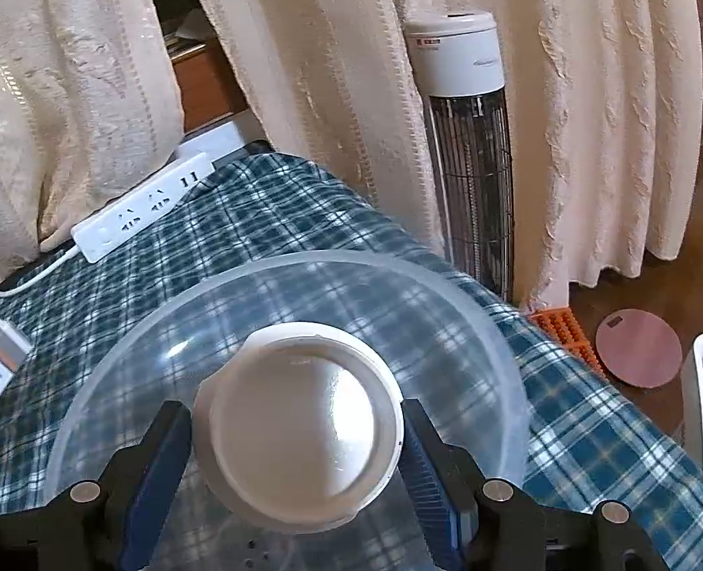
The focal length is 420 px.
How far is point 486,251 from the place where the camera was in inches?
26.99

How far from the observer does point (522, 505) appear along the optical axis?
0.231 ft

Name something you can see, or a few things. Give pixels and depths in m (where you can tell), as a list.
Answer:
- white tower heater (464, 90): 0.470 m
- round white jar (299, 432): 0.103 m
- clear round plastic bowl (464, 308)

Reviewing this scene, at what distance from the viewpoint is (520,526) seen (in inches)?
2.54

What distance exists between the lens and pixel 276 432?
0.334 feet

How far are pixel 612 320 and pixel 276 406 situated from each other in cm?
122.0

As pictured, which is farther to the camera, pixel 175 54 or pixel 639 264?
pixel 639 264

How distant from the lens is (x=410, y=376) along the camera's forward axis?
8.00 inches

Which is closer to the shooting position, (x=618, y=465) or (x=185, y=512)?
(x=618, y=465)

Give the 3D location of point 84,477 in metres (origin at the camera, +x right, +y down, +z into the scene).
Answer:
(-0.133, 0.099, 0.167)

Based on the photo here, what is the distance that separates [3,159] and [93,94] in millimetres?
166

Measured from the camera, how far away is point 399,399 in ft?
0.356

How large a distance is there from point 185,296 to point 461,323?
0.532 feet

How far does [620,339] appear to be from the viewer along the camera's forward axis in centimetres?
99.2

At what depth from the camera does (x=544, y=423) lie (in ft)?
0.530

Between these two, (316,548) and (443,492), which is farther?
(316,548)

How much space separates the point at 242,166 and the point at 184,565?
41.5cm

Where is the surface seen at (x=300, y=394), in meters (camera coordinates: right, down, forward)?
(-0.013, 0.028, 0.106)
